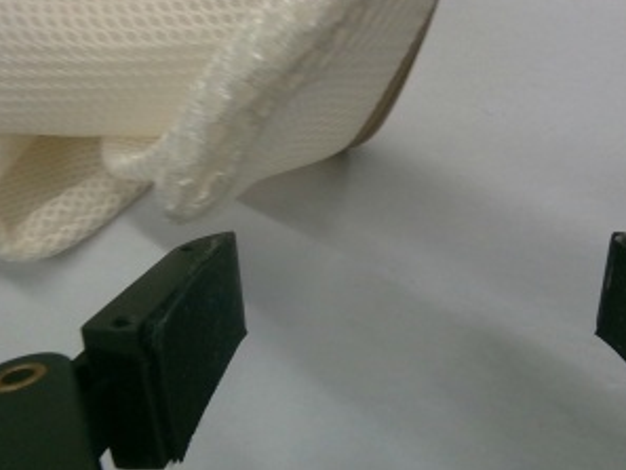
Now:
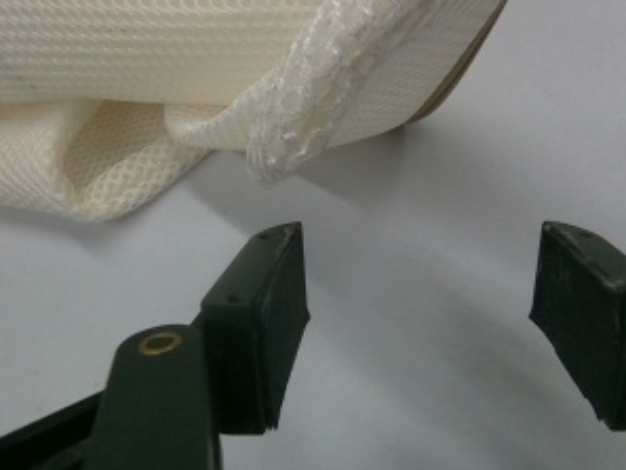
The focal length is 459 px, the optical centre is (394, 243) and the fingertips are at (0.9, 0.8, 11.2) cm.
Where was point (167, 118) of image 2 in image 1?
[104, 151]
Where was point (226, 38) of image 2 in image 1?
[157, 71]
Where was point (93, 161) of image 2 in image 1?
[28, 197]
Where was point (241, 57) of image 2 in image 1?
[174, 89]
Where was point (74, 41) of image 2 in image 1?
out of view
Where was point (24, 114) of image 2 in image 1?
out of view
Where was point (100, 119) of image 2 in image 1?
[35, 153]
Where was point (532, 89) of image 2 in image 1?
[471, 111]
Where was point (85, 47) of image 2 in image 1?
[8, 83]
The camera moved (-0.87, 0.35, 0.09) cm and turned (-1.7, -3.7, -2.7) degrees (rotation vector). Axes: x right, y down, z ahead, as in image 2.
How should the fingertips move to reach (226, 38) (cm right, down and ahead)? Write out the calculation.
Match in image 1: (157, 71)
Lens distortion: small
With the camera's turn undone = (157, 71) rotated by (1.7, 3.7, 2.7) degrees = (199, 51)
Shift in x = 199 - 226 = -27 px
Pixels from centre = 199 - 394 = -195 px
Depth = (focal length * move right - pixels from centre * move ahead) / shift = (459 * (-0.87) - (-195) * 0.09) / (-27) = (-399.33 - (-17.55)) / (-27) = -381.78 / (-27) = 14.1 cm
Right of the camera = (x - centre x) * depth / focal length = (226 - 394) * 14.1 / 459 = -5.2 cm
Down from the camera = (y - centre y) * depth / focal length = (38 - 243) * 14.1 / 459 = -6.3 cm
Offset = (right, down, depth) - fingertips = (-5.2, -6.3, 14.1) - (0.9, 0.8, 11.2) = (-6.1, -7.1, 2.9) cm
If I closed now, would that point be between the fingertips? no
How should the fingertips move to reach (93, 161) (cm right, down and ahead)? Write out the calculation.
Match in image 1: (28, 197)
Lens distortion: small, but the point shifts too little to triangulate reliably
Depth ≈ 18.8 cm
Right of the camera = (x - centre x) * depth / focal length = (93 - 394) * 18.8 / 459 = -12.3 cm
Down from the camera = (y - centre y) * depth / focal length = (161 - 243) * 18.8 / 459 = -3.4 cm
Offset = (right, down, depth) - fingertips = (-12.3, -3.4, 18.8) - (0.9, 0.8, 11.2) = (-13.2, -4.2, 7.6) cm
If I closed now, would that point be between the fingertips? no
